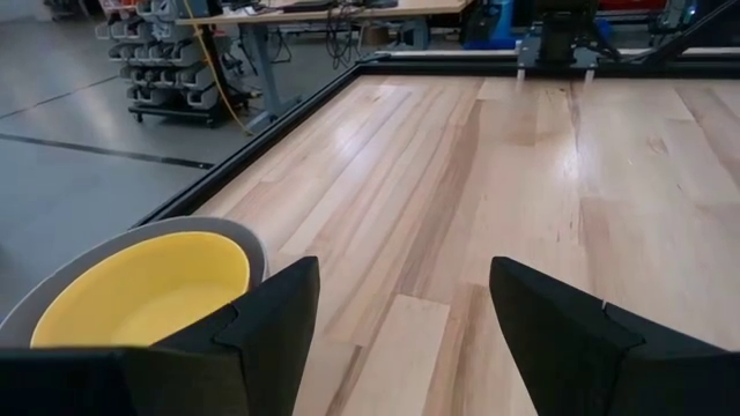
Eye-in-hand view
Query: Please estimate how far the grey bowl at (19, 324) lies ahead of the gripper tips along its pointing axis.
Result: around 0.090 meters
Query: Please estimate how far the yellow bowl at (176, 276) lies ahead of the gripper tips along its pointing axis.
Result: around 0.153 meters
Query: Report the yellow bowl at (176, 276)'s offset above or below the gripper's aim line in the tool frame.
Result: down by 0.088 meters
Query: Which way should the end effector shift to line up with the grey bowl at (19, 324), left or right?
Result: left
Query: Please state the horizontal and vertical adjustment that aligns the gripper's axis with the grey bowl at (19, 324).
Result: left by 0.225 meters, down by 0.085 meters
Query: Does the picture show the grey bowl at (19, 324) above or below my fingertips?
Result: below
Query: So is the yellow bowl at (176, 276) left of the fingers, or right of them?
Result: left
